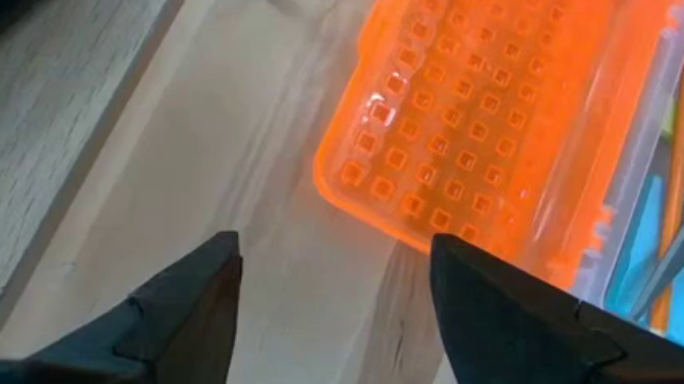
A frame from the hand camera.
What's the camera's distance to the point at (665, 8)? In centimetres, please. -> The point at (665, 8) sits about 28 centimetres away.
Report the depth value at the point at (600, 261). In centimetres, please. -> Around 25 centimetres.
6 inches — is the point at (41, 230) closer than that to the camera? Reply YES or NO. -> YES
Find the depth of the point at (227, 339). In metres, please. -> About 0.09 metres.
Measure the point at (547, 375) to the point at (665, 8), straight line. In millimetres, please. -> It comes to 283 millimetres.
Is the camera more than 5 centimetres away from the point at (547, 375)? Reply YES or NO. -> YES
